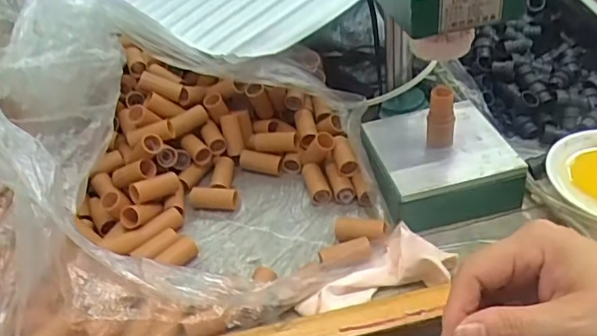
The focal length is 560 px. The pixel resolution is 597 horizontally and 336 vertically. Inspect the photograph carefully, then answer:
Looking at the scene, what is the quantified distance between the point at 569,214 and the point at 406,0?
248 mm

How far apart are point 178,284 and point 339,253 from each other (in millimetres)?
143

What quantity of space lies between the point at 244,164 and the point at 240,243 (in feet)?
0.376

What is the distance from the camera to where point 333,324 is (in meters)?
0.429

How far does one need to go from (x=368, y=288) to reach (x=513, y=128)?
269 mm

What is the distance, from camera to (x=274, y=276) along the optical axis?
1.573ft

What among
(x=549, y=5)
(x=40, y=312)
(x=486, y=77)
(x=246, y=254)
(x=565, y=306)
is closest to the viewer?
(x=565, y=306)

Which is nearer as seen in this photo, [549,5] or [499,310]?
[499,310]

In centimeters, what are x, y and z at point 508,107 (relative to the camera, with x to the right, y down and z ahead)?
(23.6, -6.8, 63.0)

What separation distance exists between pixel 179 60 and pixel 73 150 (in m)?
0.157

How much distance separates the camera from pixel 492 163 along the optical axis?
1.671 feet

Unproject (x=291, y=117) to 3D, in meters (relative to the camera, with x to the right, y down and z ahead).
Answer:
(-0.008, -0.059, 0.649)

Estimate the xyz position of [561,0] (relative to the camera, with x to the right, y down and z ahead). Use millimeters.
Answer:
(321, -205, 684)

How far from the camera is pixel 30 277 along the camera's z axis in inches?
15.83

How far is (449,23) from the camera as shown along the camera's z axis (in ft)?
1.348

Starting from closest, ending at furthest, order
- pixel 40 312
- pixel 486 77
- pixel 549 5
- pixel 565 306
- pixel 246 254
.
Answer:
pixel 565 306
pixel 40 312
pixel 246 254
pixel 486 77
pixel 549 5

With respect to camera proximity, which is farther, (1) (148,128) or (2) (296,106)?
(2) (296,106)

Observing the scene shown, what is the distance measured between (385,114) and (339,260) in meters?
0.194

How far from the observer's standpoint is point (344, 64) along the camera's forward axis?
68.5cm

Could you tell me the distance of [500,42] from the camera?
2.116 feet

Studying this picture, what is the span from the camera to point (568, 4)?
2.242ft

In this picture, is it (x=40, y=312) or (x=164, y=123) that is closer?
(x=40, y=312)

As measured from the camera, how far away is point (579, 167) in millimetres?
532
